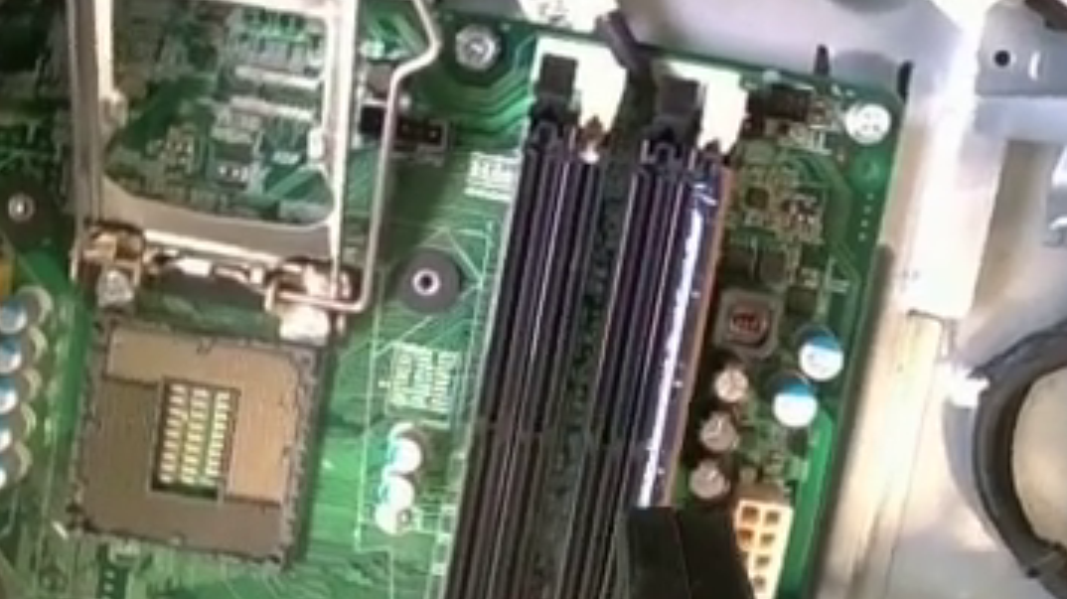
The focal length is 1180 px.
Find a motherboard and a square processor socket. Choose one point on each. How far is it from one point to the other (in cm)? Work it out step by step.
Motherboard: pixel (225, 299), depth ≈ 21.6 cm
Square processor socket: pixel (198, 436), depth ≈ 21.9 cm
Gap in the image plane ≈ 2.7 cm
Depth gap = 21.9 - 21.6 = 0.3 cm
Straight-line distance = √(gap in the image plane² + depth gap²) = √(2.7² + 0.3²) = 2.7 cm
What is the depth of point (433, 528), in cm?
22.3
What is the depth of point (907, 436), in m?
0.24
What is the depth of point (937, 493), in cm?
24.0
